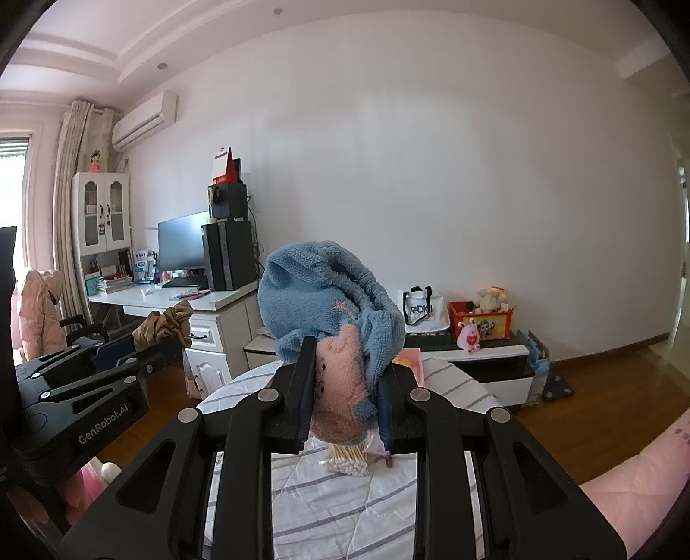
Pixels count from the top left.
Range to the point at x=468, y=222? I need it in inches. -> Close to 53.8 in.
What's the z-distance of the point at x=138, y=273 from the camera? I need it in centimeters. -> Roughly 201.8 cm.
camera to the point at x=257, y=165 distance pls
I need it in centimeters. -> Roughly 156.4 cm.
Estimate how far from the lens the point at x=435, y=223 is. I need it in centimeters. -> It's about 141.1 cm away.
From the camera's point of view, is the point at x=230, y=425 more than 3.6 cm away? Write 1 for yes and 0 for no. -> 1
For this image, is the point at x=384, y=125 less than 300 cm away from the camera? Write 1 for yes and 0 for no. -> 1
